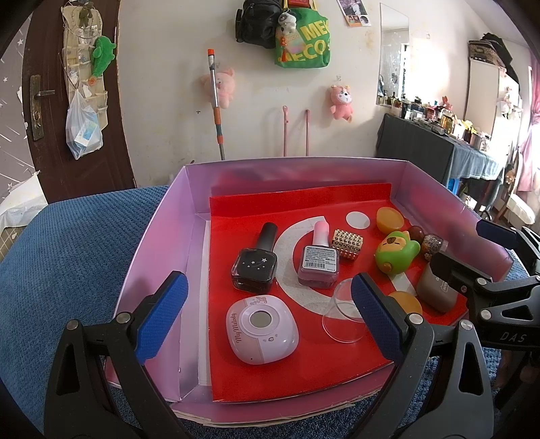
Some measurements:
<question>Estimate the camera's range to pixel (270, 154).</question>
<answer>131.5 cm</answer>
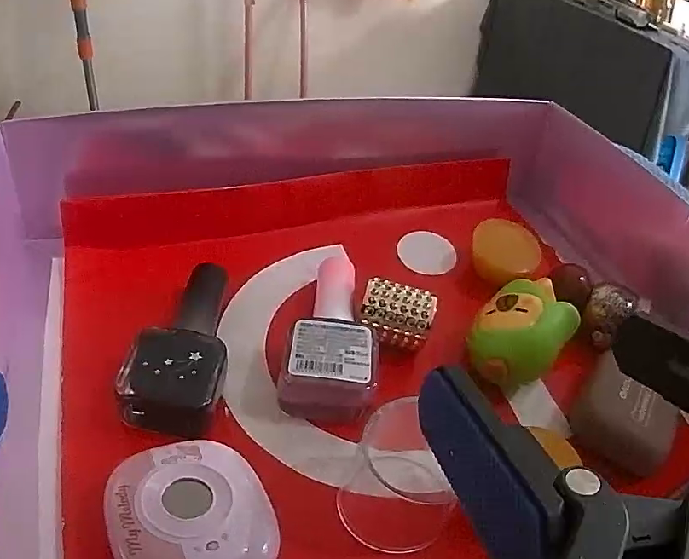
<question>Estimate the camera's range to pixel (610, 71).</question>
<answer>107.3 cm</answer>
